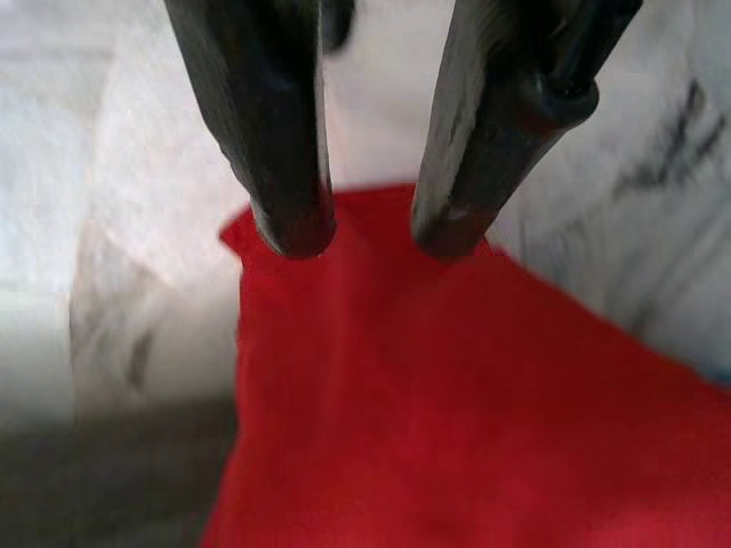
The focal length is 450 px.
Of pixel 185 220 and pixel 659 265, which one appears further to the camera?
pixel 659 265

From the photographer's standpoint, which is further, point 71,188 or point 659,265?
point 659,265

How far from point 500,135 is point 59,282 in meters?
0.730

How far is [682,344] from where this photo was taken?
857mm

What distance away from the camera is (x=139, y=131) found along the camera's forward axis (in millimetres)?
591

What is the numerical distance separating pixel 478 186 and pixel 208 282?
2.098 ft

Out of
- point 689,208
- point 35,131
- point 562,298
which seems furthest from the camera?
point 689,208

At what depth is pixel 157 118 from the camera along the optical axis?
1.931ft

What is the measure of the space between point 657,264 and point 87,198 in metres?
0.934

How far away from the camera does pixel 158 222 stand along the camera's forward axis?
626mm

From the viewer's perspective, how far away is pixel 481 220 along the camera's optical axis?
0.268 feet

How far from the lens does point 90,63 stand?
561 mm

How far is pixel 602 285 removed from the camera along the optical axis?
802mm

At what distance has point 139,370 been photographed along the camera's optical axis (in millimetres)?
686

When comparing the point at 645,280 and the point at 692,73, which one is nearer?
the point at 692,73

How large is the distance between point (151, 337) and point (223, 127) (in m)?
0.693

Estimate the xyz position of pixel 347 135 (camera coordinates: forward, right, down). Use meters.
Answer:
(0.623, -0.028, -0.192)

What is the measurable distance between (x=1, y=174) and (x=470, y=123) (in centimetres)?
72.6

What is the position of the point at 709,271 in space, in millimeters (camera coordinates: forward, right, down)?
(828, 638, -5)

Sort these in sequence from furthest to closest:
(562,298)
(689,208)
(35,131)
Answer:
(689,208), (35,131), (562,298)

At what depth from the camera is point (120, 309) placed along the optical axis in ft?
2.148

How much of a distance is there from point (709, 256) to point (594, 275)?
0.234 meters

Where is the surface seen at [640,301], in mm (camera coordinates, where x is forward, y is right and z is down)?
(825, 505, 53)
